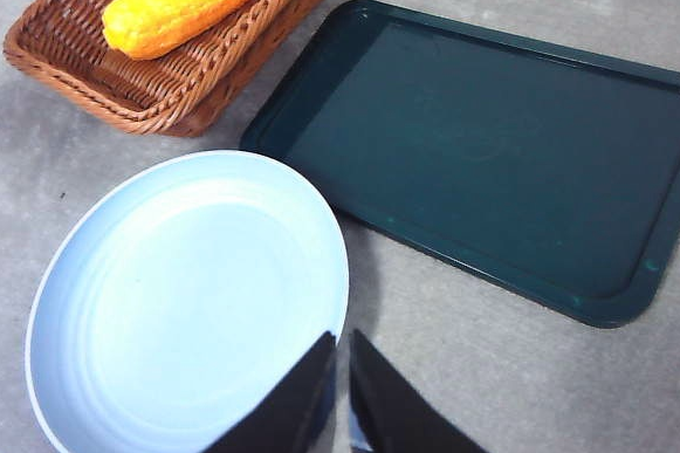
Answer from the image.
If you faced the camera, which of your ears, right or left, would be nearer to the basket at (130, 87)?
=> right
Should a stitched panorama frame go on the right or left edge to reveal more space on the yellow cob's side of the gripper?
=> left
